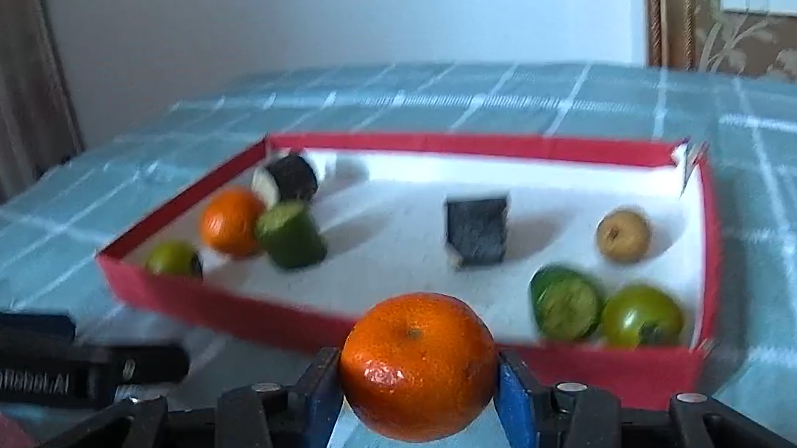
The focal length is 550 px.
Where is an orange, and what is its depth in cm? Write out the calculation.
Pixel: (421, 355)
Endpoints: (339, 367), (497, 367)
Span in pixels = 497 - 339 = 158 px
True span ≈ 3.7 cm
Distance = focal length * true span / span in pixels = 550 * 3.7 / 158 = 12.9 cm
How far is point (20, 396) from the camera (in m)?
0.142
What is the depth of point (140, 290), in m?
0.275
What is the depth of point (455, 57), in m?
0.936
